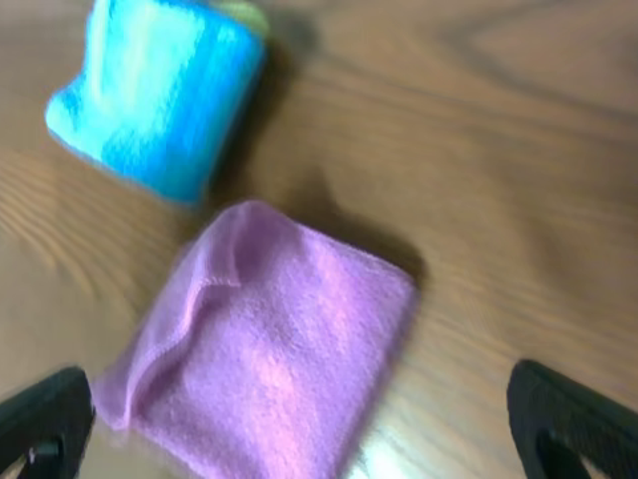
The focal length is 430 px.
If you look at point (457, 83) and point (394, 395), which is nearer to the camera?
point (394, 395)

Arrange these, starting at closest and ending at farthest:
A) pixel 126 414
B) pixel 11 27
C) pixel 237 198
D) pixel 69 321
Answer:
pixel 126 414 < pixel 237 198 < pixel 69 321 < pixel 11 27

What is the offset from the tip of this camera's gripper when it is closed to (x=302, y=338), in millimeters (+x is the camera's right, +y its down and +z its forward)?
(-2, 15, 120)

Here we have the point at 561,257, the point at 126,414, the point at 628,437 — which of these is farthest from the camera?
the point at 126,414

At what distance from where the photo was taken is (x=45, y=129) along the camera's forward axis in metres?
0.424

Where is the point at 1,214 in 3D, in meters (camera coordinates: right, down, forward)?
(-0.330, -0.025, 0.424)

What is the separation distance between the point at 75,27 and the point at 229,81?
310 millimetres

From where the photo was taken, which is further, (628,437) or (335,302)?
(335,302)

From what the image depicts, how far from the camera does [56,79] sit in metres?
0.437

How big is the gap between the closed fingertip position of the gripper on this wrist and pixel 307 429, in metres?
0.127

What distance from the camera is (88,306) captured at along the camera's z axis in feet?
1.103

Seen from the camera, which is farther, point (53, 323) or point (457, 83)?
point (53, 323)

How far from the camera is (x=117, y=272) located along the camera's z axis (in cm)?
32.9

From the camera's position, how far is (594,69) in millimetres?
218

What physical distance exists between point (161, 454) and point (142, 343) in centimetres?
10.1

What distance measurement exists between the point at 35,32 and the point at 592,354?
2.012 feet

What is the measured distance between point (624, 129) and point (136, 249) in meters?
0.312

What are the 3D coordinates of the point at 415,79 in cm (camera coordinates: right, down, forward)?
(5.7, -9.5, 25.8)

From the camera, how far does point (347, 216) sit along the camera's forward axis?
25.6 centimetres

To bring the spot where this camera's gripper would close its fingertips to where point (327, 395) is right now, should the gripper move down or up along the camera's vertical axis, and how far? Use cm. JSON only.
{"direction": "down", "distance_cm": 4.1}

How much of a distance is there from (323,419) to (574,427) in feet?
0.486

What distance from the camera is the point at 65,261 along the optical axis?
36.1 centimetres

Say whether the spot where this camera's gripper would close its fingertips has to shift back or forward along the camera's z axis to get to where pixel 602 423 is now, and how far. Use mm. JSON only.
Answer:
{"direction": "back", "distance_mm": 25}

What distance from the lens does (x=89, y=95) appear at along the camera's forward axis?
316mm

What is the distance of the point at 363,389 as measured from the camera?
0.210 m

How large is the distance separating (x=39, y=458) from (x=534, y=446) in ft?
0.316

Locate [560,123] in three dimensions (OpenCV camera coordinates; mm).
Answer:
(118, -57, 219)
